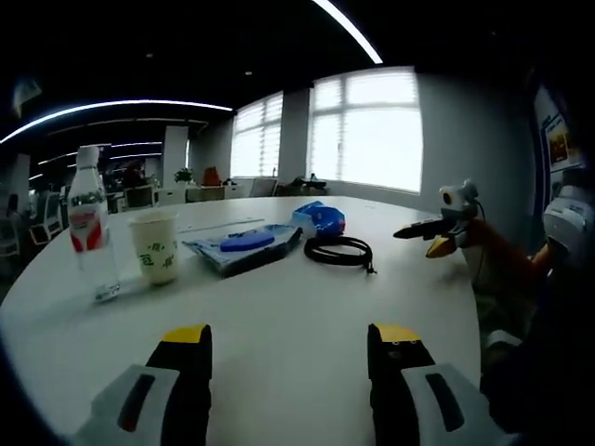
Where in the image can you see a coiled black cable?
(339, 250)

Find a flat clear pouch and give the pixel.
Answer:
(244,246)

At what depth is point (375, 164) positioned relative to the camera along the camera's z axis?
2.246 metres

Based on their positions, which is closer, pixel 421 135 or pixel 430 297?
pixel 430 297

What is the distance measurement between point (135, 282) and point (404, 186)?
243.5cm

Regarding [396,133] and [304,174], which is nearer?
[396,133]

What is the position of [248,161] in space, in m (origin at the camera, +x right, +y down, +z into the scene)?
(-1.064, -1.614, 4.037)

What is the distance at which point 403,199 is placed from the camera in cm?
200.9

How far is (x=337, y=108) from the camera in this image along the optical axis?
244.7 centimetres

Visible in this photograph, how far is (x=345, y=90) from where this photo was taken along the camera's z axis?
2286 millimetres

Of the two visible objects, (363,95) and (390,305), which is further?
(363,95)

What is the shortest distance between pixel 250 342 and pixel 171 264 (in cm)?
14.3

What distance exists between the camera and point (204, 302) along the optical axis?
0.189 m

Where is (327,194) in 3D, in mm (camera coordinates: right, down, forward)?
(441, -574, 2775)

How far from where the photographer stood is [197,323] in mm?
156

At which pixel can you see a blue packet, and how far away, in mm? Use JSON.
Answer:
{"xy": [322, 217], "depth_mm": 461}

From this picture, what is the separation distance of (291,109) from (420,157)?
235.4 cm

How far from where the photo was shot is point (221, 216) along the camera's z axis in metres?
0.645

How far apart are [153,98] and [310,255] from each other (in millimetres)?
4388

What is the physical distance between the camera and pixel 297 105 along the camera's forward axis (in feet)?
9.498
